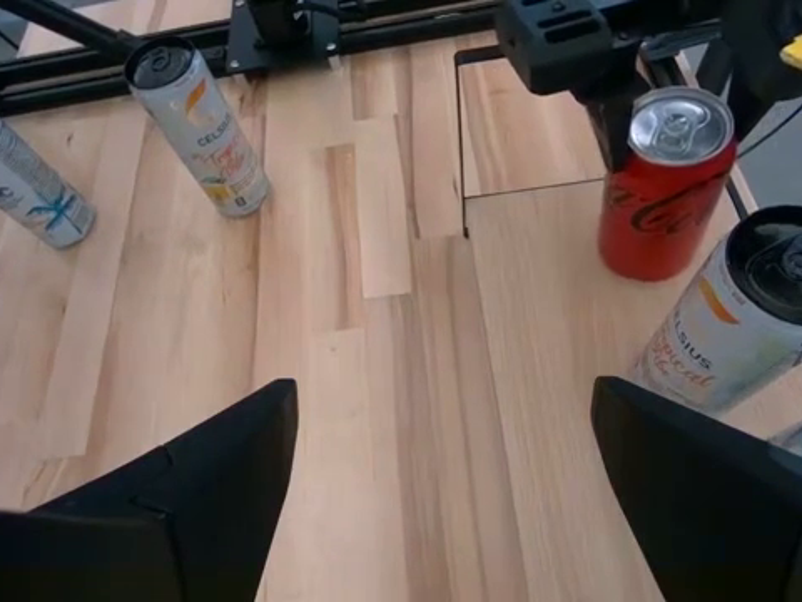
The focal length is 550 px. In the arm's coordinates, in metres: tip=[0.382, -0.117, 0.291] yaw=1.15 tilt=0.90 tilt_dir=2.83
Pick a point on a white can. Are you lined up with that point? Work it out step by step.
White can: at (784, 286)
Going straight down, the gripper lands at: (473, 552)
Error right in the picture ≈ 0.129 m
Error up in the picture ≈ 0.074 m
Picture right, in the arm's axes = (cos(yaw), sin(yaw)) = (cos(1.15), sin(1.15)) = (0.408, 0.913)
Picture up, in the arm's axes = (-sin(yaw), cos(yaw)) = (-0.913, 0.408)
Move = error right × picture right + error up × picture up = 0.129 × (0.408, 0.913) + 0.074 × (-0.913, 0.408) = (-0.015, 0.148) m
Target = tip + move = (0.382, -0.117) + (-0.015, 0.148) = (0.367, 0.031) m
Length of the move = √((-0.015)² + 0.148²) = 0.149 m
Lined up (within 0.02 m)? 0.149 ≥ 0.02, so no
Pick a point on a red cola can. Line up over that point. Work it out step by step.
Red cola can: at (662, 194)
Going straight down, the gripper lands at: (473, 552)
Error right in the picture ≈ 0.113 m
Error up in the picture ≈ 0.159 m
Picture right, in the arm's axes = (cos(yaw), sin(yaw)) = (cos(1.15), sin(1.15)) = (0.408, 0.913)
Picture up, in the arm's axes = (-sin(yaw), cos(yaw)) = (-0.913, 0.408)
Move = error right × picture right + error up × picture up = 0.113 × (0.408, 0.913) + 0.159 × (-0.913, 0.408) = (-0.099, 0.168) m
Target = tip + move = (0.382, -0.117) + (-0.099, 0.168) = (0.283, 0.051) m
Length of the move = √((-0.099)² + 0.168²) = 0.195 m
Lined up before moving (within 0.02 m)? 0.195 ≥ 0.02, so no
